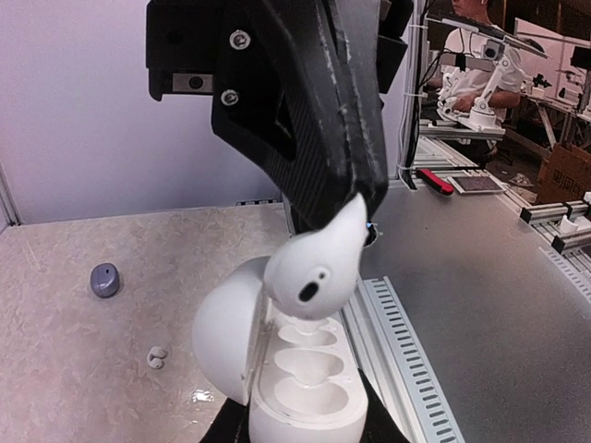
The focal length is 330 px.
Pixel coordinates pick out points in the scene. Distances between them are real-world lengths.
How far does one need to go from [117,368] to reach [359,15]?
41.5 cm

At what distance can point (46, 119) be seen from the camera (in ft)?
1.839

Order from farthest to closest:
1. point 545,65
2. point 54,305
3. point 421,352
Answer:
point 545,65 → point 54,305 → point 421,352

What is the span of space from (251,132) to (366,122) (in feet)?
0.129

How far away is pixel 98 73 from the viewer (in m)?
0.541

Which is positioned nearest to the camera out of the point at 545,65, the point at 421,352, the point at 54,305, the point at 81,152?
the point at 421,352

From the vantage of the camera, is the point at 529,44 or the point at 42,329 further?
the point at 529,44

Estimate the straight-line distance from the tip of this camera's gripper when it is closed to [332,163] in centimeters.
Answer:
7.2

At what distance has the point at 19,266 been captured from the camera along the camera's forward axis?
1.558ft

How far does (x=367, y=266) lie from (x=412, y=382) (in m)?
0.206

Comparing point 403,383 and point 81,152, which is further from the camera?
point 81,152

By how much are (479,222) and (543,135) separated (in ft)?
12.009

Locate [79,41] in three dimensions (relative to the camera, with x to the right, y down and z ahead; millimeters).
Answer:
(-447, -373, 496)

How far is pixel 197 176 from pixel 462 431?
66.6cm

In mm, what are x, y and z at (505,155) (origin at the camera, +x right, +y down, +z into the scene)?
(2485, -791, 3286)

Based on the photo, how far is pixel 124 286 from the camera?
1.470ft

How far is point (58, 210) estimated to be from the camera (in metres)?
0.678

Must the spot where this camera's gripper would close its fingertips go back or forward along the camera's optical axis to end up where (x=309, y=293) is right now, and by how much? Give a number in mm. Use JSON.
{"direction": "back", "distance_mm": 39}

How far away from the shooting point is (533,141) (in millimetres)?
3144

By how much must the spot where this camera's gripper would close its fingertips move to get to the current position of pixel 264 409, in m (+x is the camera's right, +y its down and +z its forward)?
(-0.007, -0.016, -0.041)

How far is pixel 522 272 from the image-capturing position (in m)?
0.456

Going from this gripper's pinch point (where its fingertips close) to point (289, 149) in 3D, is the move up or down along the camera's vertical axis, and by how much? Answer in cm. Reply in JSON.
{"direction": "up", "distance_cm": 6.8}

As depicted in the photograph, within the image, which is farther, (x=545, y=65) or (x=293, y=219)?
(x=545, y=65)

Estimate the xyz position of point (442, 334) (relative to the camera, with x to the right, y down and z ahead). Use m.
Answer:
(0.186, 0.143, 0.371)

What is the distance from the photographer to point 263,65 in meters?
0.090

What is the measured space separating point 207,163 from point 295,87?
658 mm

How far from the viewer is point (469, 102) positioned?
120.6cm
